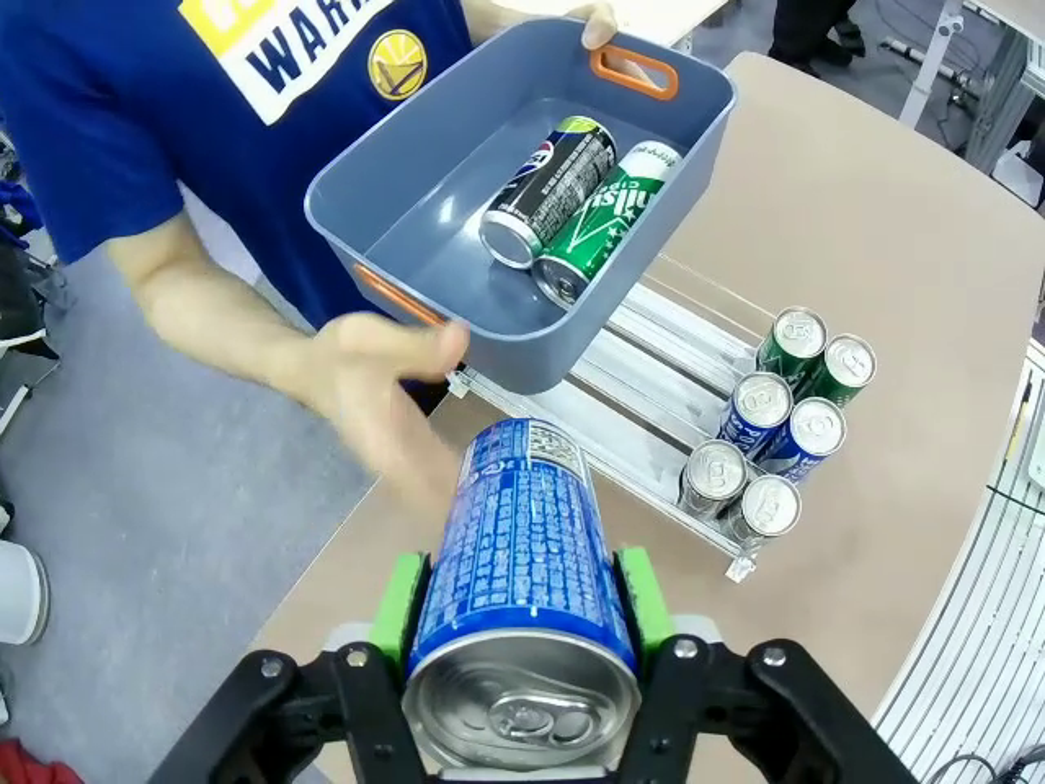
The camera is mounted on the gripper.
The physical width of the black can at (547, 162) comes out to 50 millimeters.
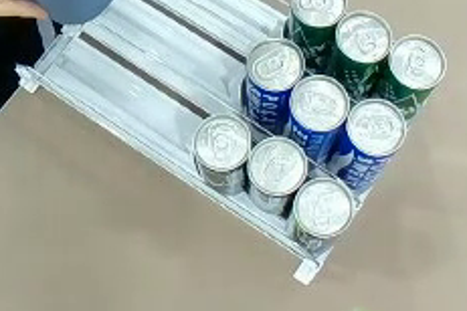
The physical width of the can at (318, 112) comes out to 45 millimeters.
